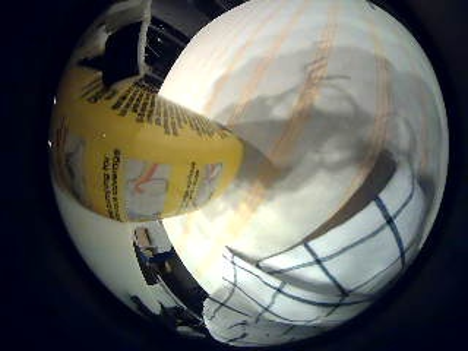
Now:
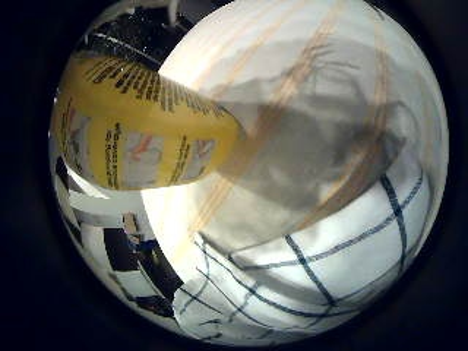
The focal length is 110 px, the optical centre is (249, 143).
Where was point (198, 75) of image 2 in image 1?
[201, 94]
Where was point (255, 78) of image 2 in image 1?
[259, 96]
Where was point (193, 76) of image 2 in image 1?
[197, 95]
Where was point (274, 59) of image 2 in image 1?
[275, 76]
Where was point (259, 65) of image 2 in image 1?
[261, 83]
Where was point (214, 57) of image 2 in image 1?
[215, 75]
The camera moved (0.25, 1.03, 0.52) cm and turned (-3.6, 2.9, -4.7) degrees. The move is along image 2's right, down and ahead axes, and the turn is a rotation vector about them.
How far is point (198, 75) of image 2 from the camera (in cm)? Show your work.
In image 1: (201, 94)
Lens distortion: too large to triangulate
Depth ≈ 14.4 cm
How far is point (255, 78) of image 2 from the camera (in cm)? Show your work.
In image 1: (259, 96)
Lens distortion: too large to triangulate
Depth ≈ 8.8 cm
